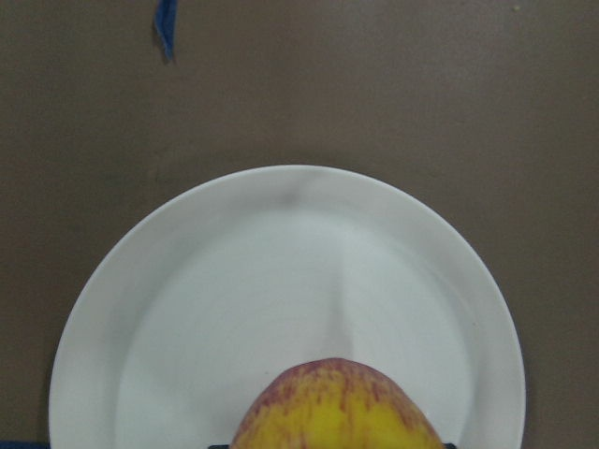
What is the distance between the camera and point (568, 267)? Reply in plain English.
=> Point (568, 267) sits about 200 mm away.
Less than 300 mm from the camera: is that where point (266, 140) is? Reply YES or NO.
=> YES.
Find the distance between point (577, 398) and point (401, 336). Reply in plain English.
=> Approximately 90 mm.
Could you check if point (141, 400) is closer to the camera than 370 mm? Reply YES or NO.
=> YES.
Compute the depth of point (221, 340) in camera coordinates. Reply in plain English.
=> Point (221, 340) sits about 177 mm away.
Depth to point (401, 336), please. Reply in plain English.
=> Its depth is about 184 mm.
How distant is point (568, 267) from point (141, 400)? Reply in plain English.
=> ~195 mm
Compute the depth of point (577, 398) in camera coordinates. Reply in plain English.
=> 196 mm from the camera.
